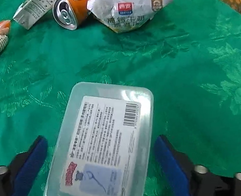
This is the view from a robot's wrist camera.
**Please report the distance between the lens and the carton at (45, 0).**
7.5 inches

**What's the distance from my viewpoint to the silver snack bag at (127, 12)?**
6.2 inches

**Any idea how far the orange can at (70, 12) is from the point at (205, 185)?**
8.8 inches

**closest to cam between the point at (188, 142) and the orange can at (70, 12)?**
the point at (188, 142)

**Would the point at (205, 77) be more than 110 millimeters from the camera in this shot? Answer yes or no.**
yes

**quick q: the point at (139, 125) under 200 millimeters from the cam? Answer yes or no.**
yes

